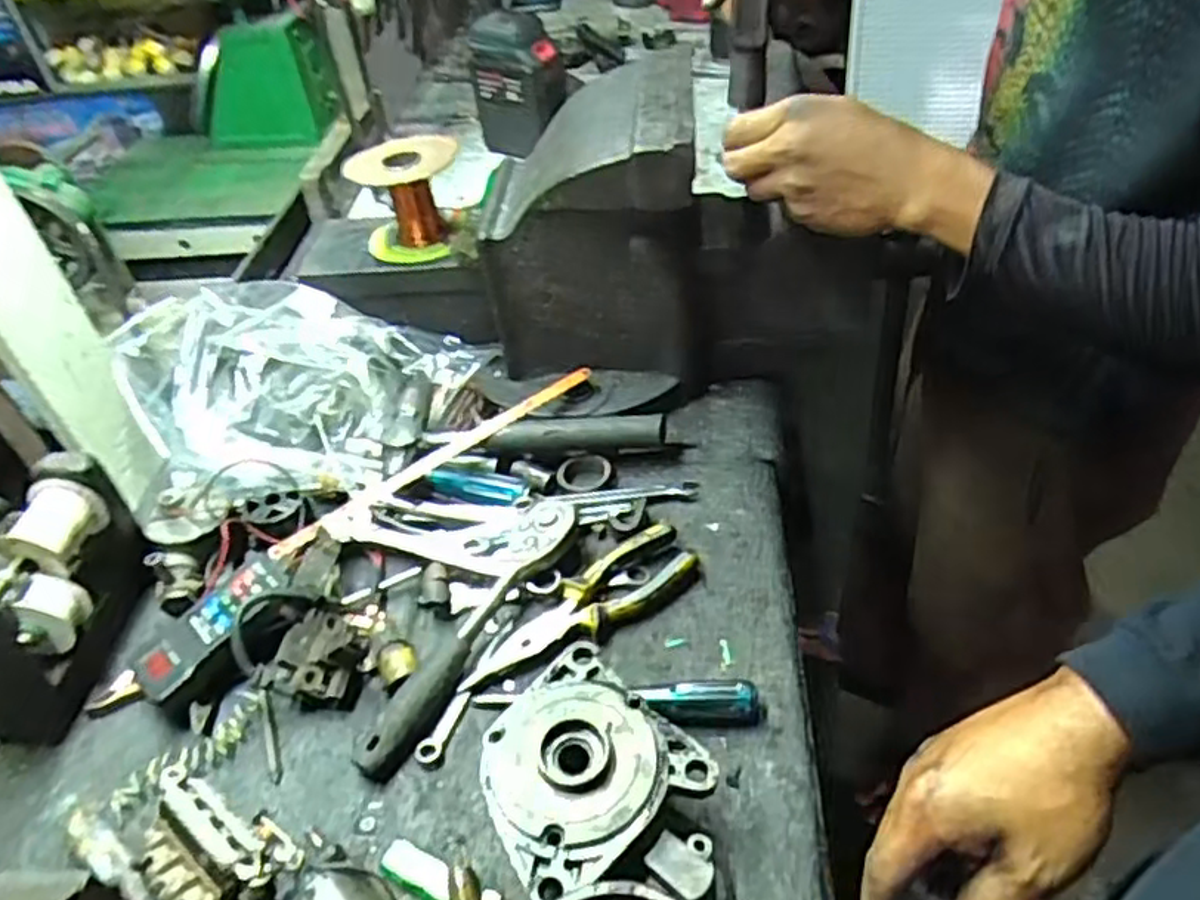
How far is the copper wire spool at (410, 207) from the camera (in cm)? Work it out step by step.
Edges: (405, 136), (405, 266)
True span across the view ≈ 11.5 cm
Apparent span = 266 - 136 = 130 px
Focal length ≈ 860 px
Depth = focal length * true span / apparent span = 860 * 11.5 / 130 = 76.1 cm
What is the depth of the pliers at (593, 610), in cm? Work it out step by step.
Edges: (464, 691), (673, 528)
True span across the view ≈ 20.1 cm
Apparent span = sqrt((673 - 464)^2 + (691 - 528)^2) = 265 px
Depth = focal length * true span / apparent span = 860 * 20.1 / 265 = 65.2 cm
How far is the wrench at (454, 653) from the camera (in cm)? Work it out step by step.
Edges: (566, 501), (367, 777)
True span across the view ≈ 24.9 cm
Apparent span = sqrt((566 - 367)^2 + (777 - 501)^2) = 340 px
Depth = focal length * true span / apparent span = 860 * 24.9 / 340 = 63.0 cm
